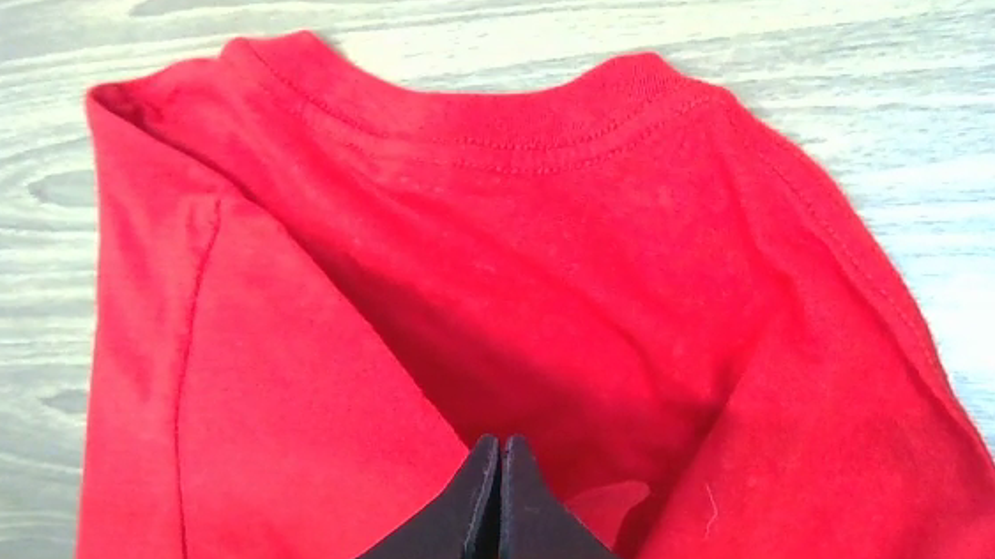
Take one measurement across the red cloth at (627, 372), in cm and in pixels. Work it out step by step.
Physical size ≈ 31.4 cm
Edges: (101, 248), (990, 458)
Size in pixels = sqrt((990 - 101)^2 + (458 - 248)^2) = 913 px
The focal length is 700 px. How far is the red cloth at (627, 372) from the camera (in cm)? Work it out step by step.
Depth = focal length * physical size / size in pixels = 700 * 31.4 / 913 = 24.1 cm
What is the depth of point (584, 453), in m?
0.220
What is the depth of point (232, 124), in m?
0.255
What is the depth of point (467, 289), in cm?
23.0
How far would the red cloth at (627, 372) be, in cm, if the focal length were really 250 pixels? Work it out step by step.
Depth = focal length * physical size / size in pixels = 250 * 31.4 / 913 = 8.6 cm
